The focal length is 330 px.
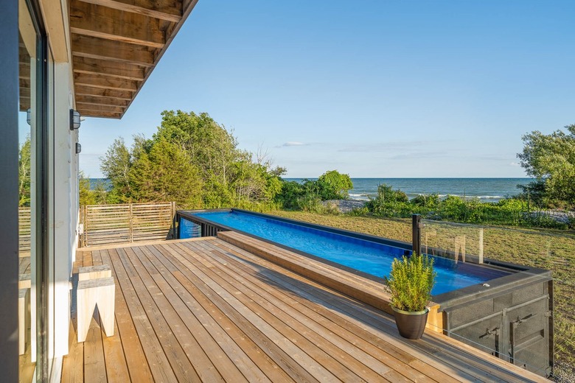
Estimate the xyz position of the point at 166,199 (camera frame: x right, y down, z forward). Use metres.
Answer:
(-4.94, 0.32, 13.30)

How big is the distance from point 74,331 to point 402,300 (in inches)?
95.8

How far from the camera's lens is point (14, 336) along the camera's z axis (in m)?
0.48

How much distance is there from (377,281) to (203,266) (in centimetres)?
216

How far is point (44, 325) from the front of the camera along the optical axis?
1484 millimetres

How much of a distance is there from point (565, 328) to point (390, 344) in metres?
1.75

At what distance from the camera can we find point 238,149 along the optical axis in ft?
54.9

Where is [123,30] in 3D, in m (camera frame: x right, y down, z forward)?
(-1.35, -1.32, 2.68)

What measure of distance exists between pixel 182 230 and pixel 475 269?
729 cm

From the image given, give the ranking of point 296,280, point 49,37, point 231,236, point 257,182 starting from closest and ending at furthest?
point 49,37
point 296,280
point 231,236
point 257,182

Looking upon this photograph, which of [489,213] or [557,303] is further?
[489,213]

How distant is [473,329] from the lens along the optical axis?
8.46 ft

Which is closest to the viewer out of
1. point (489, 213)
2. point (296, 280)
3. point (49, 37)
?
point (49, 37)

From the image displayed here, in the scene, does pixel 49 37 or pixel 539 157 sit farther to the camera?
pixel 539 157

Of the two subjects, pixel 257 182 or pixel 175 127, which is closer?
pixel 257 182

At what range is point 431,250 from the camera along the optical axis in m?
3.33

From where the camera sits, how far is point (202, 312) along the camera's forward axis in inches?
108

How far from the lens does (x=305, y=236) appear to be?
8.38 meters

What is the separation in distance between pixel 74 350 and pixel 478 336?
292cm

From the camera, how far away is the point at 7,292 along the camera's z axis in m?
0.47

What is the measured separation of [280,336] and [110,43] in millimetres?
2986

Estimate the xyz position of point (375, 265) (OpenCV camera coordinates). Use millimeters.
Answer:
(1606, 1351, 5957)

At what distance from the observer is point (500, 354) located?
7.92 feet
